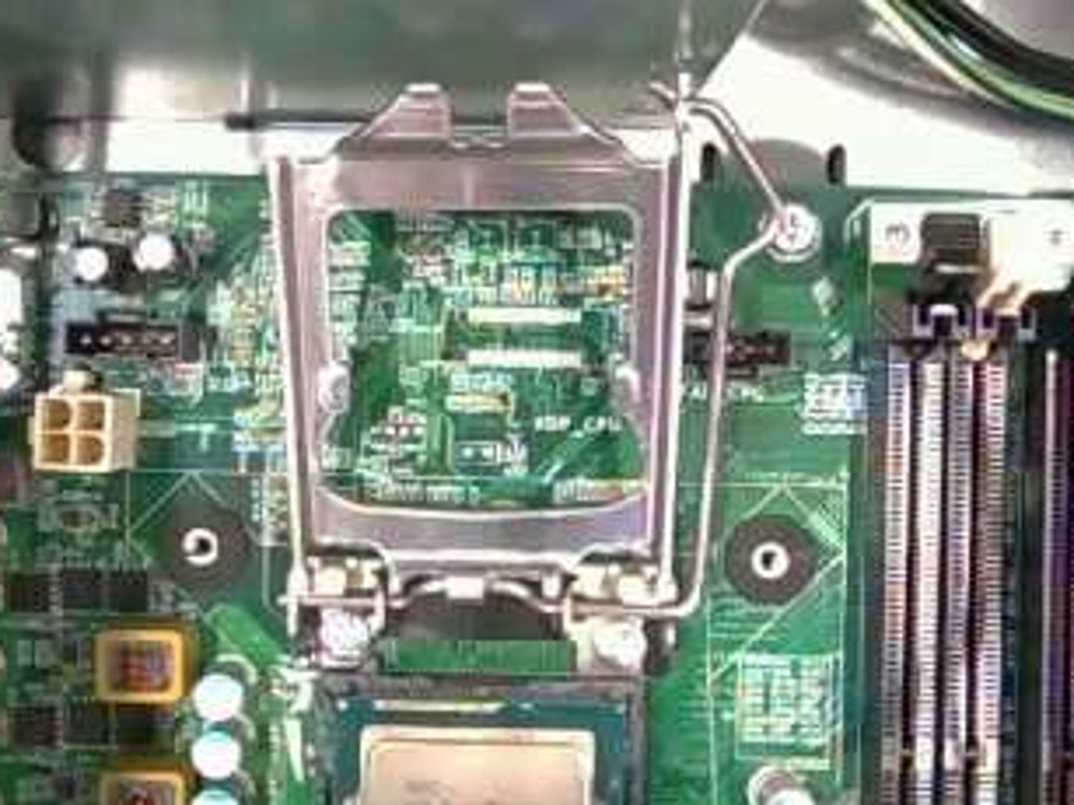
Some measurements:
Question: Should someone behind the camera, looking the same way, grab the silver metal socket bracket with their right or left hand if they want to reach across their body?
A. left
B. right
Answer: B.

Question: Would the silver metal socket bracket be in the half of this photo touching the neighbouring image if the neighbour went on the right?
A. no
B. yes
Answer: A.

